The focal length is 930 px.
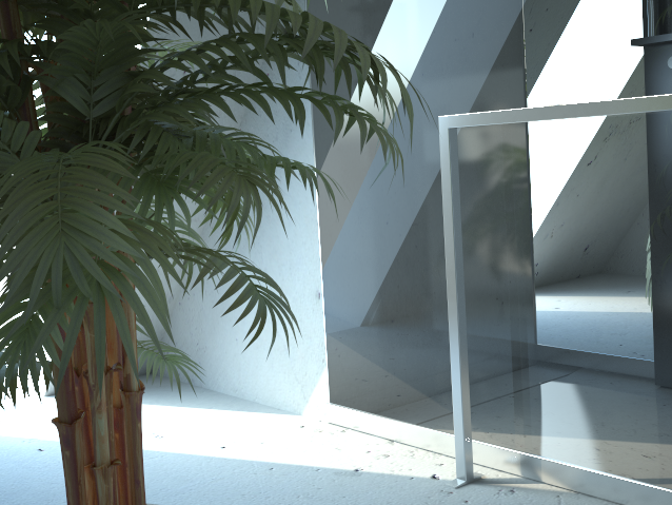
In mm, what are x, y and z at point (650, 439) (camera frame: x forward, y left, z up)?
(2021, -651, -387)

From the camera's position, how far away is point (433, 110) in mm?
2346

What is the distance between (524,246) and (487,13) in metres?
0.55

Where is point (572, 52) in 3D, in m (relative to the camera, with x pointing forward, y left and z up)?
(2.04, -0.50, 0.43)

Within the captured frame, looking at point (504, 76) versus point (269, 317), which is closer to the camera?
point (504, 76)

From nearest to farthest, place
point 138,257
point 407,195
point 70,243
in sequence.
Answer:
point 70,243 < point 138,257 < point 407,195

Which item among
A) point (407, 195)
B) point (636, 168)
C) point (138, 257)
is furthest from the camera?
point (407, 195)

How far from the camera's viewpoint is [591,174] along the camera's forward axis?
6.71 feet

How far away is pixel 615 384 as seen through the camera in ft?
6.78

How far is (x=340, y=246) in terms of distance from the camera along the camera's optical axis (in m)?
2.66

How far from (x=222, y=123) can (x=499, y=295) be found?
1092mm

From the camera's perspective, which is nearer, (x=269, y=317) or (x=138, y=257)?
(x=138, y=257)

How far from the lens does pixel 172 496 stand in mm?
2232

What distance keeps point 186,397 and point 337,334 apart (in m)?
0.71

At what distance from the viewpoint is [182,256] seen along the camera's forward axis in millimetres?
1269

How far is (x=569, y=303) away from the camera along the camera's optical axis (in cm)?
212

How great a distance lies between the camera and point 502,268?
2.25 meters

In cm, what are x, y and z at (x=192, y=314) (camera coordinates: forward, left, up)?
(327, 51, -22)

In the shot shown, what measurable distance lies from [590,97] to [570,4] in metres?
0.20

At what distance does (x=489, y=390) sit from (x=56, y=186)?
56.2 inches

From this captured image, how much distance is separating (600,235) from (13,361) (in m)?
1.36

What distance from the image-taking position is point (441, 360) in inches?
95.5

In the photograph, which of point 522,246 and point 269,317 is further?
point 269,317
